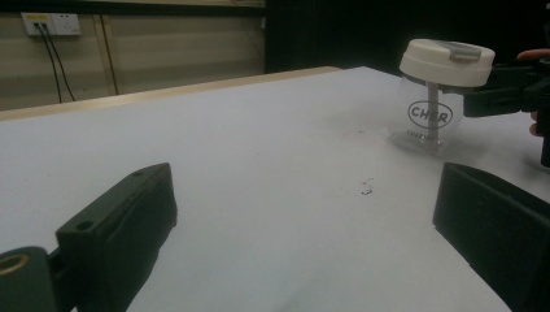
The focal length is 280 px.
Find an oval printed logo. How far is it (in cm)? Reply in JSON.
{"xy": [430, 118], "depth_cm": 29.8}
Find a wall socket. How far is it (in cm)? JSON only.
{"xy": [61, 24], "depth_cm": 109.8}
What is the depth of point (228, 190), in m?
0.24
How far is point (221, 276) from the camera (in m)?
0.17
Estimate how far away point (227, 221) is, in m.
0.21
